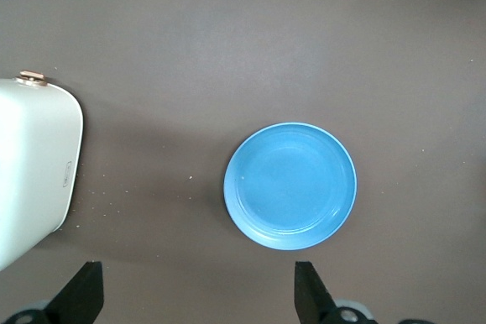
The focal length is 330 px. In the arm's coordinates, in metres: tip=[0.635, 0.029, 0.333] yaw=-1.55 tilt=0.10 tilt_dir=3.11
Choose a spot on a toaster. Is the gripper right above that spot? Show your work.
Toaster: pixel (7, 183)
Going straight down, the gripper lands at: (214, 144)
Gap right in the picture ~ -0.216 m
Gap up in the picture ~ -0.008 m
Picture right, in the arm's axes = (cos(yaw), sin(yaw)) = (cos(-1.55), sin(-1.55)) = (0.021, -1.000)
Picture up, in the arm's axes = (-sin(yaw), cos(yaw)) = (1.000, 0.021)
Move = gap right * picture right + gap up * picture up = -0.216 * (0.021, -1.000) + (-0.008) * (1.000, 0.021) = (-0.013, 0.216) m
New position = tip + move = (0.635, 0.029) + (-0.013, 0.216) = (0.622, 0.245) m
Length of the move = sqrt((-0.013)**2 + 0.216**2) = 0.216 m
Lined up (within 0.02 m)? 0.216 >= 0.02, so no
